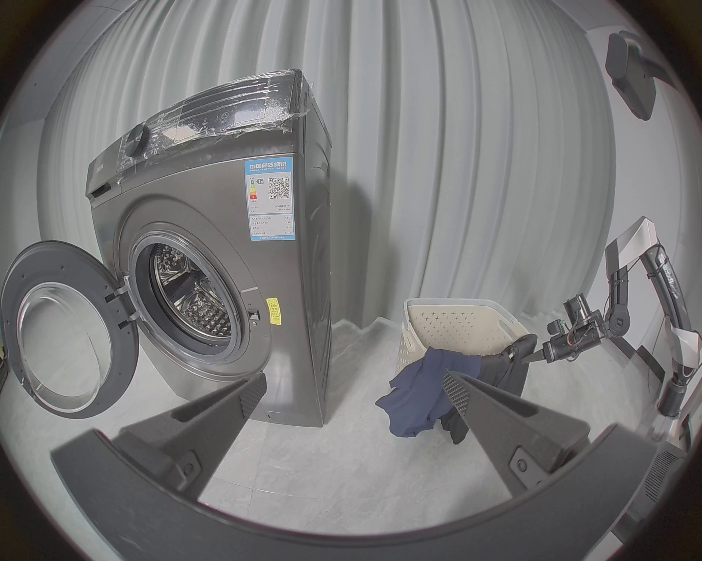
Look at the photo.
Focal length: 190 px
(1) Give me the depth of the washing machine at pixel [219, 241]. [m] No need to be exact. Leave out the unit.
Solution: 0.26
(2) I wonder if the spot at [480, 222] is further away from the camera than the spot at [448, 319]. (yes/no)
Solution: Yes
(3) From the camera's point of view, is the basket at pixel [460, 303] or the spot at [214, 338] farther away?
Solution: basket at pixel [460, 303]
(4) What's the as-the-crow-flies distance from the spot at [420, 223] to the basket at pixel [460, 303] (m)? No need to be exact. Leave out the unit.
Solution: 0.37
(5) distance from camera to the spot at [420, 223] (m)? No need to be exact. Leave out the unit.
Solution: 0.76
